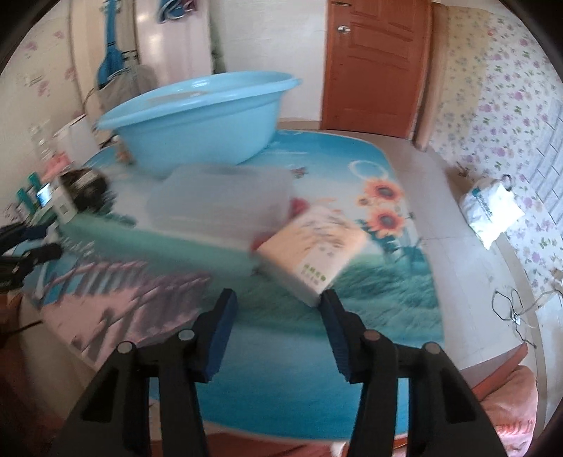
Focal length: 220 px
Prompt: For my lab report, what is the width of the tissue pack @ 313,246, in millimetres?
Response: 41 millimetres

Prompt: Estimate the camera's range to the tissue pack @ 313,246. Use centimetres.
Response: 11.8 centimetres

